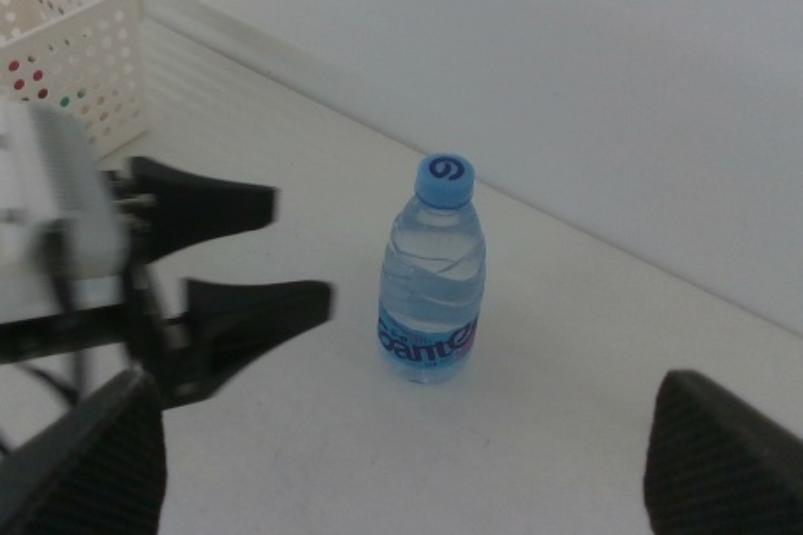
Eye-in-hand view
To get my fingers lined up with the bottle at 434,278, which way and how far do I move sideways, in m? Probably 0.031 metres right.
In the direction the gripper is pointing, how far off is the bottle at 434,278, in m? Around 0.310 metres forward.
